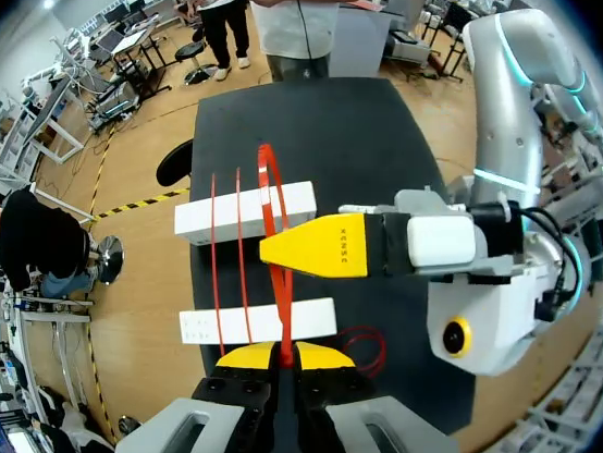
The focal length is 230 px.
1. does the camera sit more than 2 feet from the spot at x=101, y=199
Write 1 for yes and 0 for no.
1
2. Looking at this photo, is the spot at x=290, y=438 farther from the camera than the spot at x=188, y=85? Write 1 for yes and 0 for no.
0
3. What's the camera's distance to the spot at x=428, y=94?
5.7 feet
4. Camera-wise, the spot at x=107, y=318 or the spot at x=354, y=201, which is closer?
the spot at x=354, y=201
